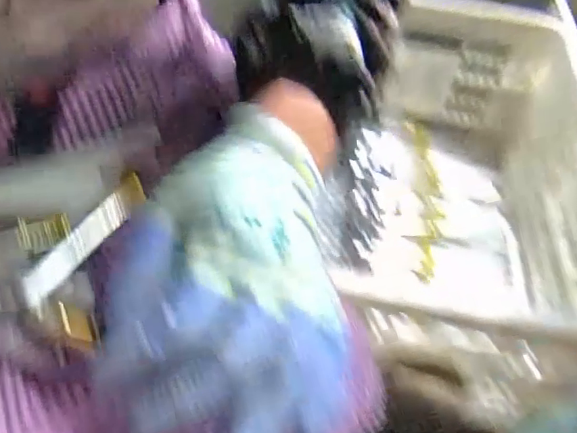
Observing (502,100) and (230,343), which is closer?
(230,343)

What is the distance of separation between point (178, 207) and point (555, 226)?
517mm

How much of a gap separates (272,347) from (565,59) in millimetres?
639

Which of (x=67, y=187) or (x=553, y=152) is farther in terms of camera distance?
(x=553, y=152)

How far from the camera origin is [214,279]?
0.21 m

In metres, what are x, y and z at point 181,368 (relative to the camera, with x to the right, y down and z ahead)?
(-0.041, 0.059, 0.205)

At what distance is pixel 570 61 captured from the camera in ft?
2.19

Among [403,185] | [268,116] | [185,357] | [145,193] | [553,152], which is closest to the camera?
[185,357]

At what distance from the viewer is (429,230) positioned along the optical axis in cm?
68.4

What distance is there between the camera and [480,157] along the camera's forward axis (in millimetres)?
827

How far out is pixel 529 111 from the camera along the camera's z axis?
28.73 inches

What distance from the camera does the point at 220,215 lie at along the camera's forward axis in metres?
0.22

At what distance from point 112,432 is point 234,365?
0.07m

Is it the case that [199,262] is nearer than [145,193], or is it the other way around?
[199,262]

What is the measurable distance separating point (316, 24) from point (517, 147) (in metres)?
0.56

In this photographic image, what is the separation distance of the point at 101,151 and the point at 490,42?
65.5cm

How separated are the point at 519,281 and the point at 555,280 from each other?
62 mm

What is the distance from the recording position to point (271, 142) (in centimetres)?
26.4

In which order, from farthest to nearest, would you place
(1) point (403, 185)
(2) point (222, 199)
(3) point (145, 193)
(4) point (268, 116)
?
(1) point (403, 185), (3) point (145, 193), (4) point (268, 116), (2) point (222, 199)

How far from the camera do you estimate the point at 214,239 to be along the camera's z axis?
0.708ft

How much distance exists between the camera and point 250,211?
0.748ft

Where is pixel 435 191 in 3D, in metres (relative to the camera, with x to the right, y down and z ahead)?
(0.203, -0.034, 0.735)

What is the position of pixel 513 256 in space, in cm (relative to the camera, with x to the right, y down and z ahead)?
(29.7, 5.3, 70.0)
